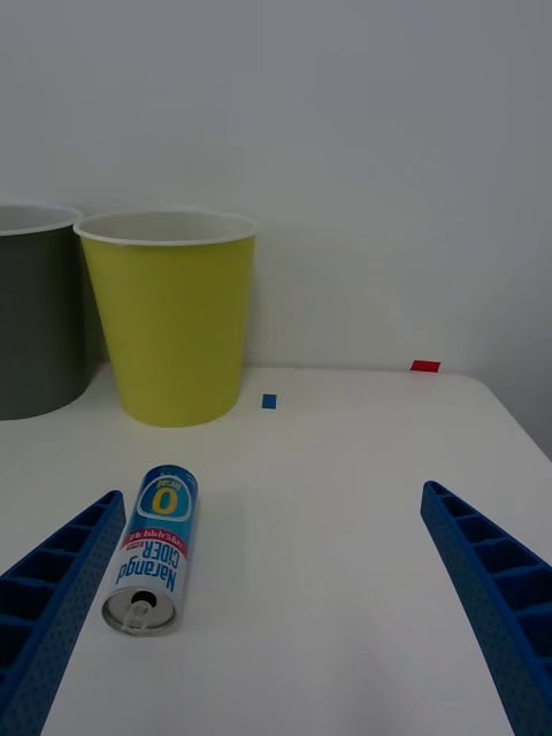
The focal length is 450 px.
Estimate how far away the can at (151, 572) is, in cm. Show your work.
Real size: about 13.6 cm
Endpoints: (135, 635), (180, 467)
Size in pixels = sqrt((180 - 135)^2 + (635 - 467)^2) = 174 px
Distance = focal length * real size / size in pixels = 450 * 13.6 / 174 = 35.2 cm
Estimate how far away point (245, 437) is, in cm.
54.5
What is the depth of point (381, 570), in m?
0.38
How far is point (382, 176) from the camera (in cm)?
58.4
